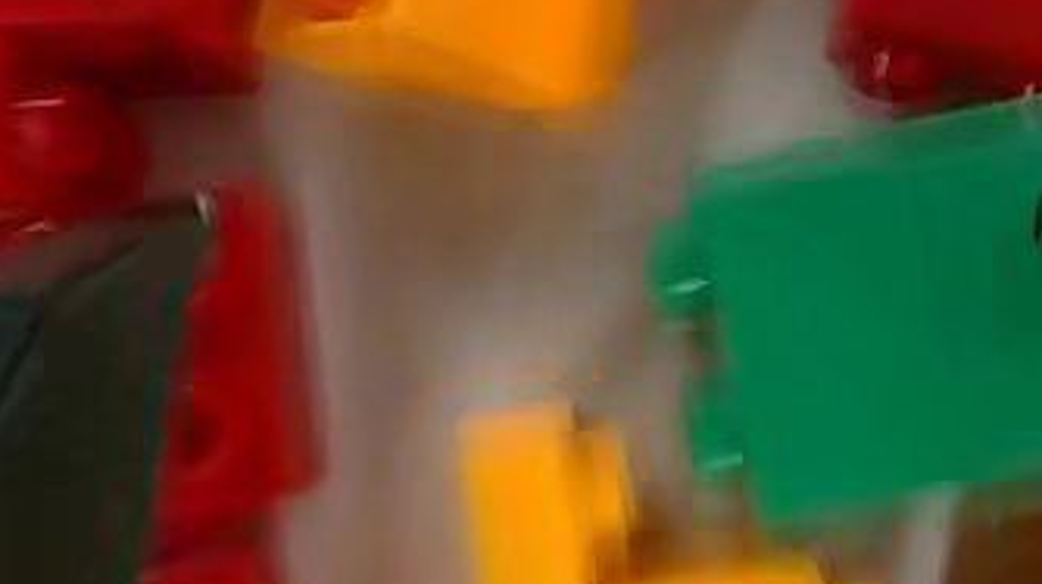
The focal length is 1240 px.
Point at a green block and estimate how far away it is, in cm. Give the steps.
Position in the image: (865, 288)
Opposite edges: (872, 131), (940, 484)
Size in the image = √((940 − 872)² + (484 − 131)²) = 359 px
Real size ≈ 3.0 cm
Distance from the camera = focal length × real size ÷ size in the image = 1240 × 3.0 ÷ 359 = 10.4 cm
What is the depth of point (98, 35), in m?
0.112
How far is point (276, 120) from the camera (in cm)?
13.0
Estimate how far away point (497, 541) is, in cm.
10.5
